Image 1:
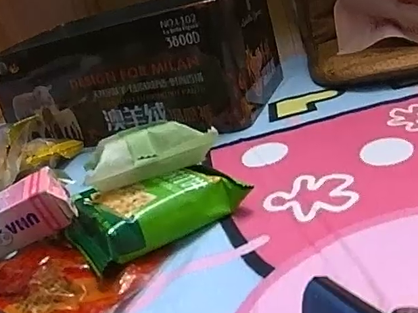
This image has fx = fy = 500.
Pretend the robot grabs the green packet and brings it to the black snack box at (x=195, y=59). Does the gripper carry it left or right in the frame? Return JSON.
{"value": "right"}

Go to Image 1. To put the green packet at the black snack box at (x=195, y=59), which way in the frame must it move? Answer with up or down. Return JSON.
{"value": "up"}

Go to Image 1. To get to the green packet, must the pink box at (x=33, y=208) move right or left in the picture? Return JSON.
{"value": "right"}

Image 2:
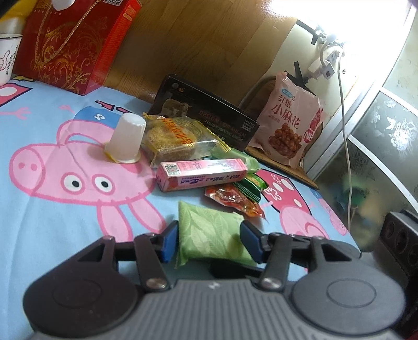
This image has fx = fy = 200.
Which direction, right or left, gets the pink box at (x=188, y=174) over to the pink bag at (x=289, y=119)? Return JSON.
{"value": "right"}

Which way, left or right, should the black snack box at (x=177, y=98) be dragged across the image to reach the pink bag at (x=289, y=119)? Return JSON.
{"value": "right"}

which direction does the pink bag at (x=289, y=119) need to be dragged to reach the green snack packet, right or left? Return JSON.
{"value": "left"}

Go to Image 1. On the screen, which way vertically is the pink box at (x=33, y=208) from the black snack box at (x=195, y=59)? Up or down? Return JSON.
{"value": "down"}

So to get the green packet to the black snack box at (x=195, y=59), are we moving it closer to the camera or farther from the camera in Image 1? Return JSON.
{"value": "farther"}

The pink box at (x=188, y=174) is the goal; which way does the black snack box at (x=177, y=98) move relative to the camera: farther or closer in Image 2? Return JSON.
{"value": "closer"}

